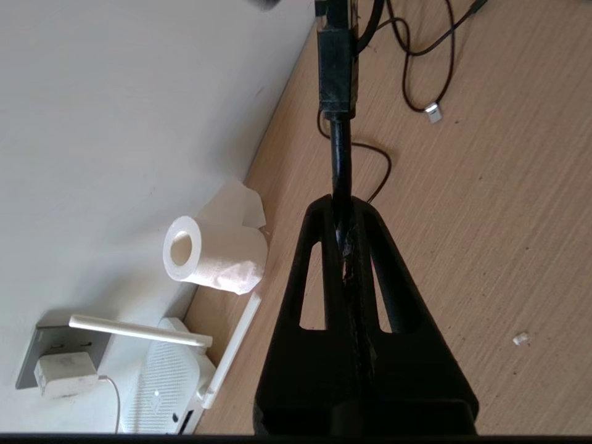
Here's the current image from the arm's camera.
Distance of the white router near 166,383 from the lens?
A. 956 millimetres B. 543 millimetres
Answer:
B.
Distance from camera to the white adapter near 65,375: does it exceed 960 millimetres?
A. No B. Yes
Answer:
A.
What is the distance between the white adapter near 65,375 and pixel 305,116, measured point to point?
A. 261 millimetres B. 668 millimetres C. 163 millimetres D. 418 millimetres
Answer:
D.
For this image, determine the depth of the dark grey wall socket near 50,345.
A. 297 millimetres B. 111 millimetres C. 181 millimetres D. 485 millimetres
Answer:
D.
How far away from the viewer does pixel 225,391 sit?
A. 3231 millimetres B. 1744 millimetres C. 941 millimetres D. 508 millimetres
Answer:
D.
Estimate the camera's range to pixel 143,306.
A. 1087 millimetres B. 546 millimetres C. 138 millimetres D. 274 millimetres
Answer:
B.
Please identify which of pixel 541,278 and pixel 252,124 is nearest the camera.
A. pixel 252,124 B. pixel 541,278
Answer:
B.
